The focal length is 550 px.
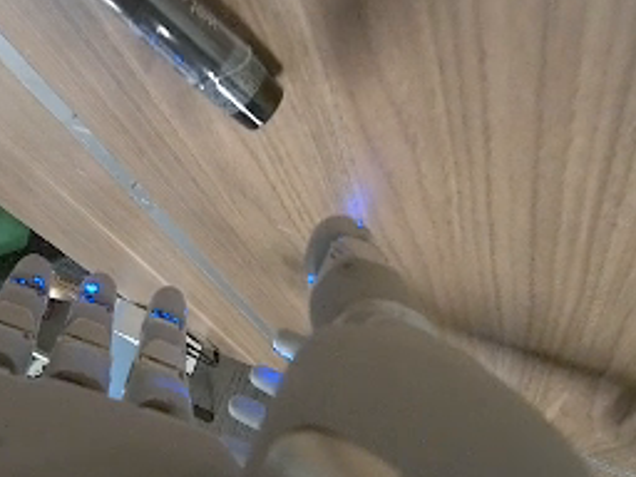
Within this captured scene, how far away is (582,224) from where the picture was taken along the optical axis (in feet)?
0.70

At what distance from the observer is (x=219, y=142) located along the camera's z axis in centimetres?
24.4

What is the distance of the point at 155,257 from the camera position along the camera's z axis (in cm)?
47.3

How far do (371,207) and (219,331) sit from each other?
0.48 m

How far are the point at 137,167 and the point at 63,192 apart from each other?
0.436ft

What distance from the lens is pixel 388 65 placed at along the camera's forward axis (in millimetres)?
170

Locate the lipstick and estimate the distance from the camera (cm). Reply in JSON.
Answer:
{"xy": [177, 11], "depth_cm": 15.9}

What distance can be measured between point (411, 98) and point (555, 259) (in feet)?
0.32

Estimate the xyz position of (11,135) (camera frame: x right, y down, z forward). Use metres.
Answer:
(-0.201, -0.064, 0.327)

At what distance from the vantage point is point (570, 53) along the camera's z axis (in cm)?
15.0

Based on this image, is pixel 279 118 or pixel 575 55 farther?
pixel 279 118

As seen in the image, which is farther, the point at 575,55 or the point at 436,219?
the point at 436,219

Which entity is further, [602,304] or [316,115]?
[602,304]

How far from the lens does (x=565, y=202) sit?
0.673ft

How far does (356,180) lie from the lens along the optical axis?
0.770 feet

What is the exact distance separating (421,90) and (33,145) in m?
0.26

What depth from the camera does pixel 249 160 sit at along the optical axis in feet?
0.82

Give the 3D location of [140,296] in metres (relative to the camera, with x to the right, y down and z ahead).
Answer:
(-0.231, 0.071, 0.684)
